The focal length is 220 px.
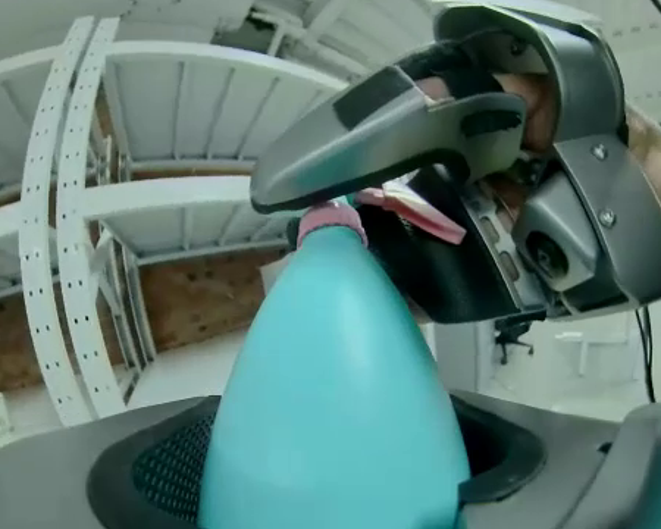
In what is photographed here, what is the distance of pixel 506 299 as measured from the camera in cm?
8.3

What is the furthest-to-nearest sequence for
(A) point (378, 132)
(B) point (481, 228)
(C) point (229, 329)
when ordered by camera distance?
1. (C) point (229, 329)
2. (B) point (481, 228)
3. (A) point (378, 132)

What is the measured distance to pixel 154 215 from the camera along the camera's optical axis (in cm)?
45.5

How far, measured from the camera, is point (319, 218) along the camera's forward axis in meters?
0.115

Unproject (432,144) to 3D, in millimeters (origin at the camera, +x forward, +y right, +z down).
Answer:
(72, 36, -43)

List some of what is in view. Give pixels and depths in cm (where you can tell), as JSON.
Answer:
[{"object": "teal spray bottle", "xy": [337, 453]}, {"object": "pink collar", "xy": [328, 218], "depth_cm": 11.4}]

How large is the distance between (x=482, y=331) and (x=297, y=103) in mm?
1803

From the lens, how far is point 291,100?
0.736 m

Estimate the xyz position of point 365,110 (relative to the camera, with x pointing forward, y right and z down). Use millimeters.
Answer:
(69, 12, -52)

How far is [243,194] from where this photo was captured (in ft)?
1.444

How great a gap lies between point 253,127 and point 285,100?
19.3 cm

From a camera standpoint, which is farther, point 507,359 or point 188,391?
point 507,359

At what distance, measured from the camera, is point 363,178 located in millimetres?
81

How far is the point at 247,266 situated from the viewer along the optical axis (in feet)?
3.551

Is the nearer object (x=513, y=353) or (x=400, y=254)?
(x=400, y=254)

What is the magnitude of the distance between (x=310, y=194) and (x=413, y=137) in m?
0.043

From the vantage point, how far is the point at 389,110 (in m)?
0.064

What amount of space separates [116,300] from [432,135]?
1.013 metres
